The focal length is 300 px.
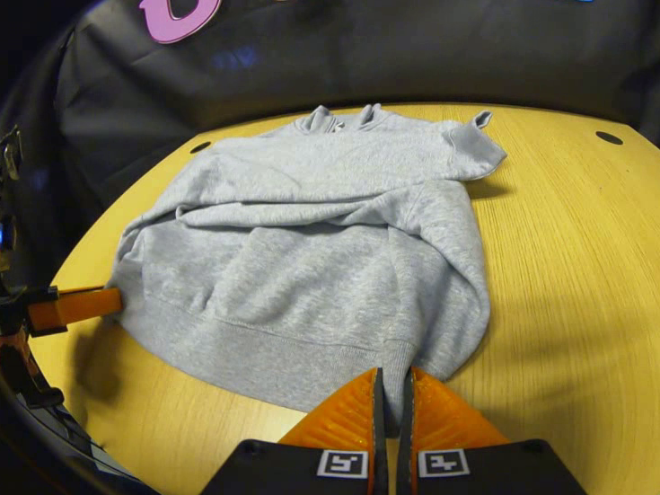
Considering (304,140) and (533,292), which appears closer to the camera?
(533,292)

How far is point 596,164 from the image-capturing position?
240 millimetres

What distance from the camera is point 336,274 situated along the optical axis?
0.675 ft

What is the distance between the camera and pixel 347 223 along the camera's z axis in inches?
9.28

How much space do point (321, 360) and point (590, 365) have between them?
16.7cm

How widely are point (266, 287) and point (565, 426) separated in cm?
22.0

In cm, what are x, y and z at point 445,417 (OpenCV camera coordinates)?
(3.9, 7.3, 8.4)

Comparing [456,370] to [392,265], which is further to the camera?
[392,265]

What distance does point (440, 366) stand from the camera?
0.444 feet

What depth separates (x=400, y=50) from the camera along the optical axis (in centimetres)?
41.2

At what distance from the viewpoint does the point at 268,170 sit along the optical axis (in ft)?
1.018

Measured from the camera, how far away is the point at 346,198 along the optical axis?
0.251 metres

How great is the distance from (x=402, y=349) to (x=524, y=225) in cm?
16.1

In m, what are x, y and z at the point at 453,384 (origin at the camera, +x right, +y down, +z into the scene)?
(0.063, 0.086, 0.131)

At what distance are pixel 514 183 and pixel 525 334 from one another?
189 mm

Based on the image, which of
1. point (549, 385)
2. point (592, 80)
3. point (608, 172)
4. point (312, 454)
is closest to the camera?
point (312, 454)

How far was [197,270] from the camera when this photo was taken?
0.793ft

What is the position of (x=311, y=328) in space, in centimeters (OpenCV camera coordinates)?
(-1.4, 5.8, 17.9)

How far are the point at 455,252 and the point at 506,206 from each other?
0.319 ft

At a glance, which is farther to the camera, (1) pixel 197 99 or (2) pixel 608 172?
(1) pixel 197 99

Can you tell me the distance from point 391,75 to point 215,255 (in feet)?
1.575

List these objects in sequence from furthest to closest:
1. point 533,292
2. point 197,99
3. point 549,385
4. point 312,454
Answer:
point 197,99 → point 533,292 → point 549,385 → point 312,454

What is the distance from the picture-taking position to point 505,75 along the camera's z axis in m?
0.379
